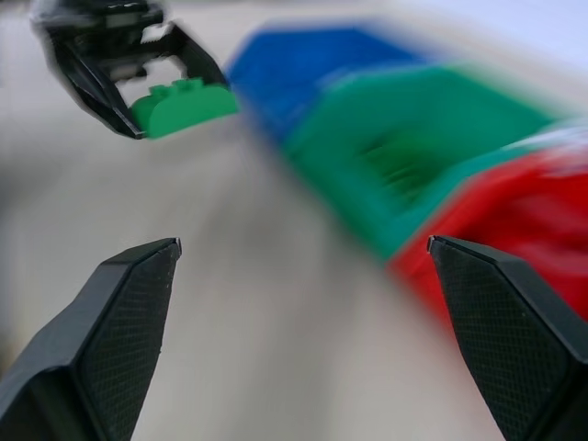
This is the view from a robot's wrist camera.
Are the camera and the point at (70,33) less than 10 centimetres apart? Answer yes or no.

No.

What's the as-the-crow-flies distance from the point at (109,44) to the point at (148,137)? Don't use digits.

Seven centimetres.

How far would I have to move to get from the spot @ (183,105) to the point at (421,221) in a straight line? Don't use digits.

Fifteen centimetres.

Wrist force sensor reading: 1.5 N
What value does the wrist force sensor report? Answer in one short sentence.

The wrist force sensor reads 1.5 N.

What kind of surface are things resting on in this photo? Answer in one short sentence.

They are resting on a plain, pale, flat surface.

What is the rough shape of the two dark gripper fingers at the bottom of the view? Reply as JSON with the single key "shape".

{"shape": "tapered wedge"}

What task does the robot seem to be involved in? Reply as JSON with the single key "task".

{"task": "sorting items into bins by colour"}

